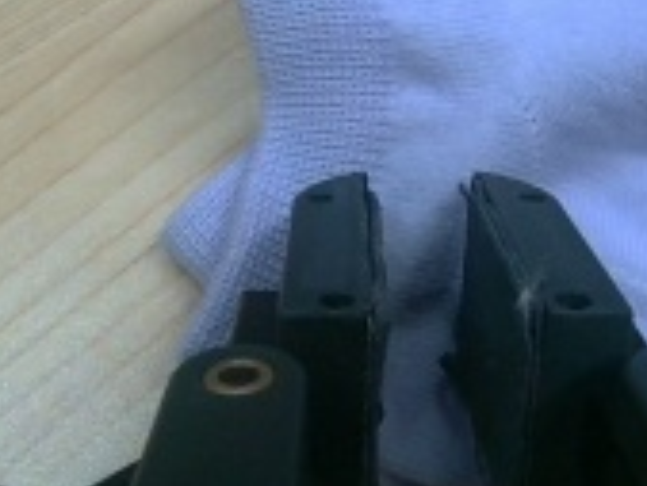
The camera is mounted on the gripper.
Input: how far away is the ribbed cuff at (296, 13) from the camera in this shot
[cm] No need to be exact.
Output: about 9 cm
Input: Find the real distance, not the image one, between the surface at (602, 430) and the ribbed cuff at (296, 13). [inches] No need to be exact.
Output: about 2 in
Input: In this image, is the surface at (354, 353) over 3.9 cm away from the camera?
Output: yes
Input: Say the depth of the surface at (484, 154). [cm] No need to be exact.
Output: about 10 cm
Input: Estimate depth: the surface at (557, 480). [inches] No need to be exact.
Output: about 3 in
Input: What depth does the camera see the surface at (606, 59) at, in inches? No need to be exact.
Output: about 4 in
